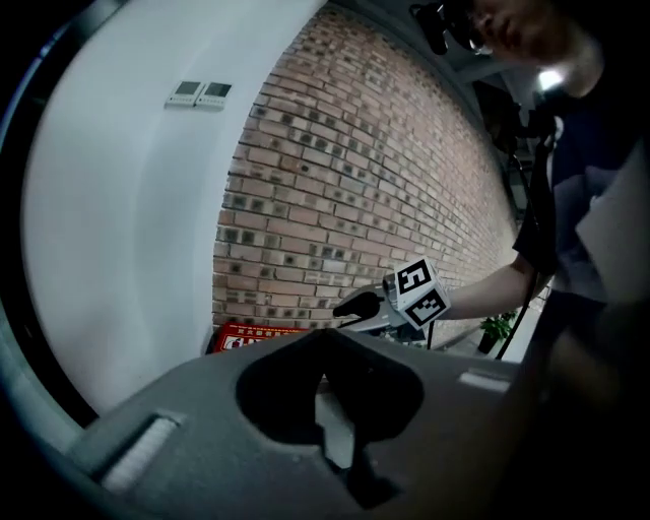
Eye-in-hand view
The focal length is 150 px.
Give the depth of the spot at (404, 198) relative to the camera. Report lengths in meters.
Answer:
0.731m, roughly.
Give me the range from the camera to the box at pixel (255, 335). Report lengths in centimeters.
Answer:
The camera is 52.0cm from the box at pixel (255, 335).
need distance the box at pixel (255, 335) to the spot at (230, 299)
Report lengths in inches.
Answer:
Roughly 6.9in in a straight line.
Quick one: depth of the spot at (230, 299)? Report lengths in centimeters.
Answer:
It's roughly 54.5cm from the lens.
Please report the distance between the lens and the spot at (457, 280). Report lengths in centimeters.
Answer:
Looks like 115.6cm.
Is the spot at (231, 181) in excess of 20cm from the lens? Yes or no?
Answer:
yes
